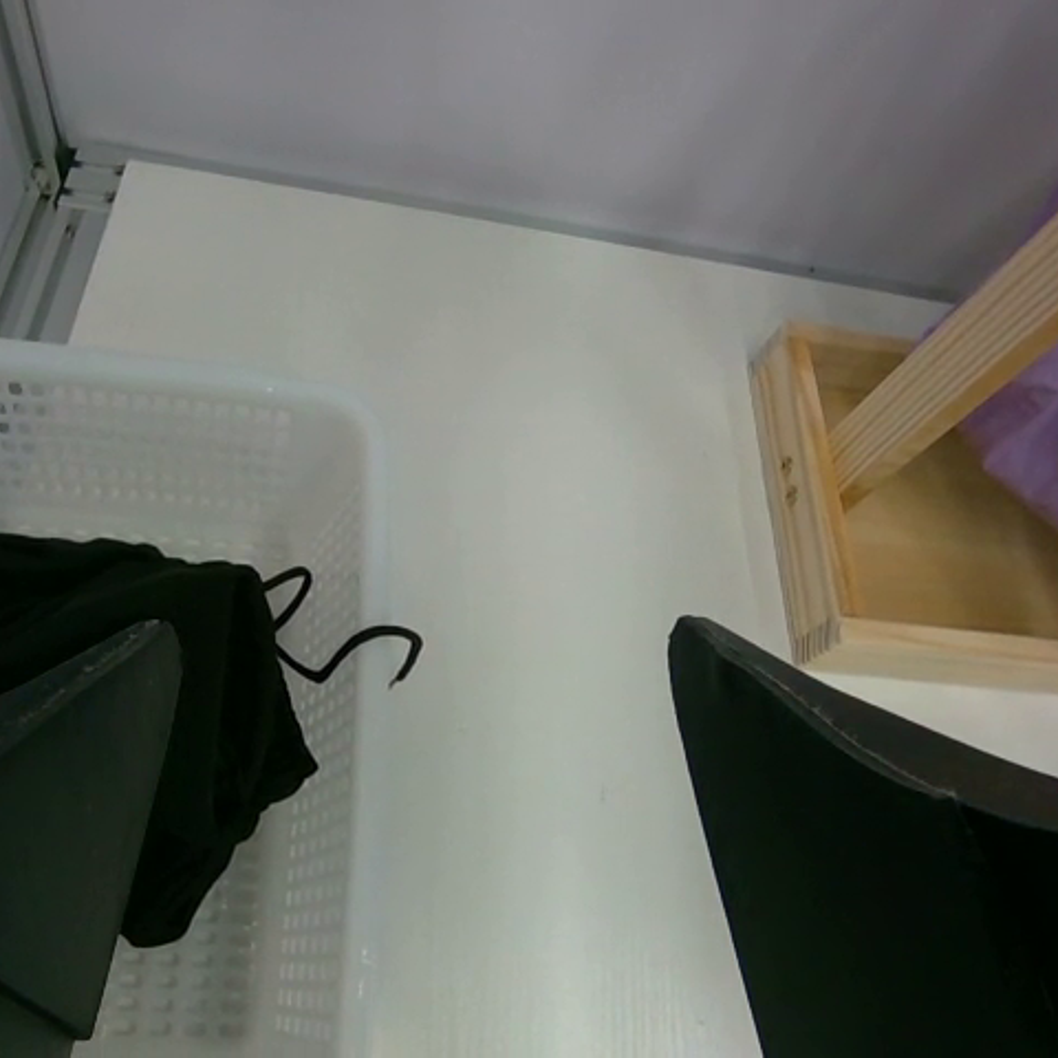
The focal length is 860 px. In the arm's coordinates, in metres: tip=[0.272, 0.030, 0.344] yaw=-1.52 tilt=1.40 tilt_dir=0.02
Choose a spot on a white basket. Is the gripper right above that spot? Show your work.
White basket: at (340, 452)
Where the gripper would land: (334, 866)
Error right in the picture ≈ -0.009 m
Error up in the picture ≈ 0.201 m
Picture right, in the arm's axes = (cos(yaw), sin(yaw)) = (cos(-1.52), sin(-1.52)) = (0.051, -0.999)
Picture up, in the arm's axes = (-sin(yaw), cos(yaw)) = (0.999, 0.051)
Move = error right · picture right + error up · picture up = -0.009 · (0.051, -0.999) + 0.201 · (0.999, 0.051) = (0.200, 0.019) m
Target = tip + move = (0.272, 0.030) + (0.200, 0.019) = (0.472, 0.049) m
Length of the move = √(0.200² + 0.019²) = 0.201 m
Lined up (within 0.02 m)? 0.201 ≥ 0.02, so no
